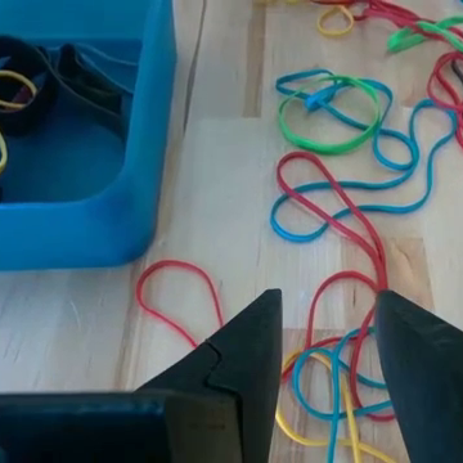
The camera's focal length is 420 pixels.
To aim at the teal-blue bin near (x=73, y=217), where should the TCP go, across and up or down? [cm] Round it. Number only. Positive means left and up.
[9, 1]
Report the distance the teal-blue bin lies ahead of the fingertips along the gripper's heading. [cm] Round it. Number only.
4
